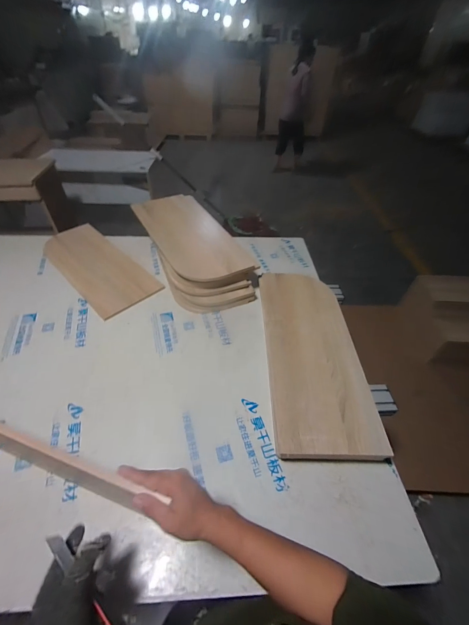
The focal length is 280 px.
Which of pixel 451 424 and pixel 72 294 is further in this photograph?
pixel 451 424

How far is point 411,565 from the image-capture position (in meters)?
0.518

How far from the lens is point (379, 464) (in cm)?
62.4

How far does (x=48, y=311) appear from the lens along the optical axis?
35.49 inches

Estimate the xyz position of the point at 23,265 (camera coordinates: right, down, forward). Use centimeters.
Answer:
(-81.5, -18.2, 106.7)

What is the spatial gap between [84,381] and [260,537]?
591 millimetres

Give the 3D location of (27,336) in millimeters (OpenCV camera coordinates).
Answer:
(-628, 74, 835)

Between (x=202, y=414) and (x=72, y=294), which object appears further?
(x=72, y=294)

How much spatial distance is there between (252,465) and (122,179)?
2514 millimetres

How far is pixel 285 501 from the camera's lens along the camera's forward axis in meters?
0.575

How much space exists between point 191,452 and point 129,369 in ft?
0.958

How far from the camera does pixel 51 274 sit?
1.046 m

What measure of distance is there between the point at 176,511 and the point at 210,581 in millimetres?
260

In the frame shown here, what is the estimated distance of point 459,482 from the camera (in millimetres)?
1357

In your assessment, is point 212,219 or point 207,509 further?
point 212,219

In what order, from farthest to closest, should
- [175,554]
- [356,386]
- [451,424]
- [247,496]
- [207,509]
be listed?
[451,424] → [356,386] → [247,496] → [175,554] → [207,509]

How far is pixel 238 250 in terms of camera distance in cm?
95.5

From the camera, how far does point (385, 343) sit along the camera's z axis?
182.9cm

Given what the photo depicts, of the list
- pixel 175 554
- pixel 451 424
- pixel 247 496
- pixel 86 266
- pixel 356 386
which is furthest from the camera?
pixel 451 424

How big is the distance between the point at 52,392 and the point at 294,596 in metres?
0.677

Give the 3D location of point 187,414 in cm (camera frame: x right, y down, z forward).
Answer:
(-11.7, 25.4, 68.9)

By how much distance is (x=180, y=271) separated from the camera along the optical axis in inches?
35.29

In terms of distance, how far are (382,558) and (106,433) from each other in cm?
62.4
